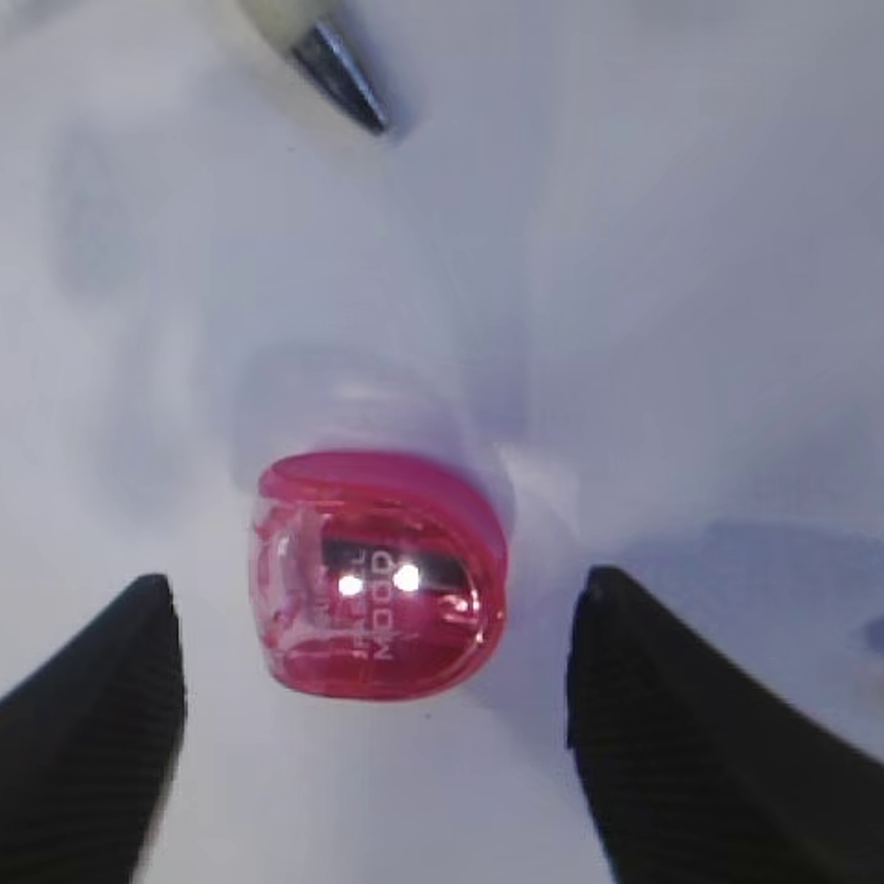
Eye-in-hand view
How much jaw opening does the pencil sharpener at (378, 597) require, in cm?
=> I'd estimate 4.0 cm.
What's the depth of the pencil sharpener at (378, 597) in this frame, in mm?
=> Around 138 mm.
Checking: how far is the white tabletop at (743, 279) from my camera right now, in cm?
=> Depth: 13.3 cm.
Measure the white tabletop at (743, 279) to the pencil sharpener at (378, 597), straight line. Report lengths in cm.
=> Approximately 7.2 cm.
